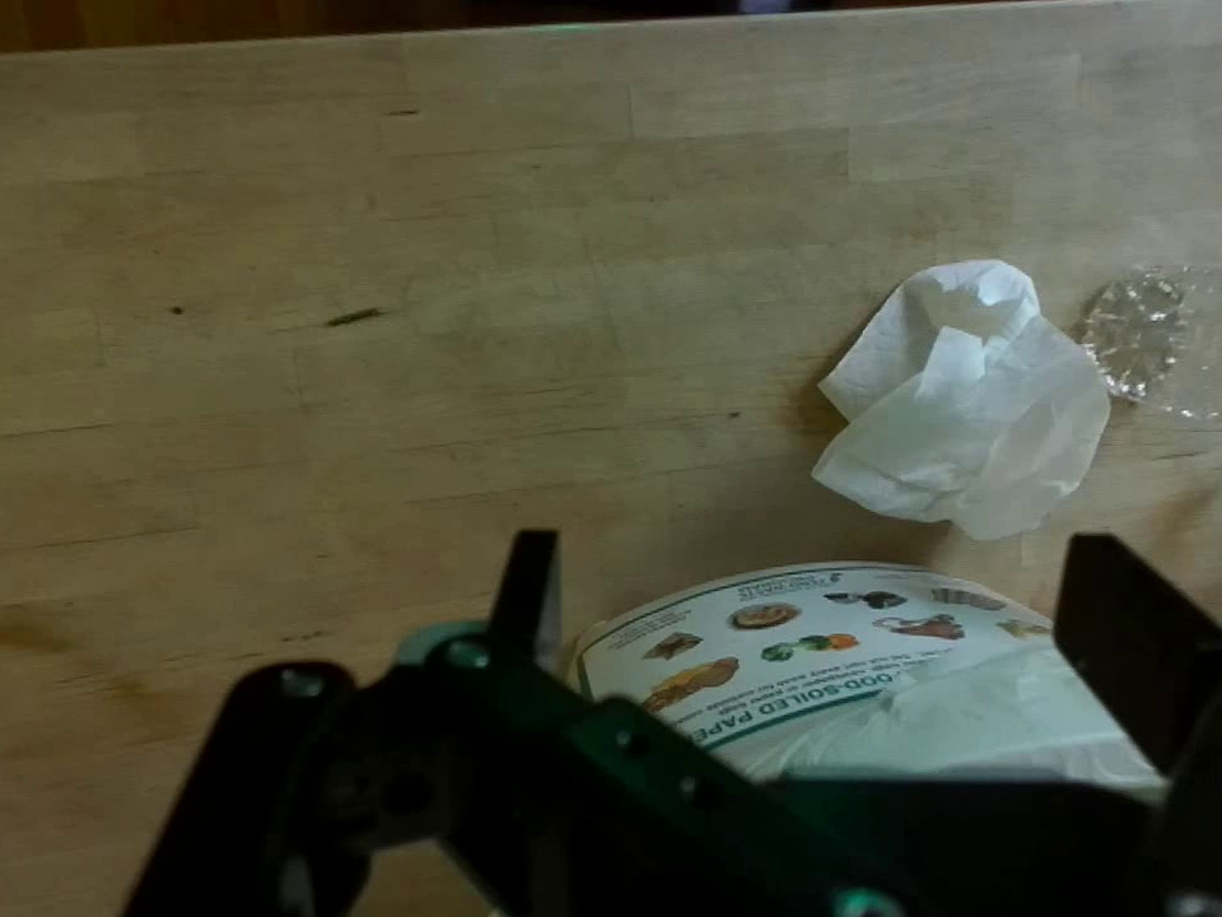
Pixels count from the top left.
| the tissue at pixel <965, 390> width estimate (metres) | 0.11 |
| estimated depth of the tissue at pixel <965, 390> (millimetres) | 382 |
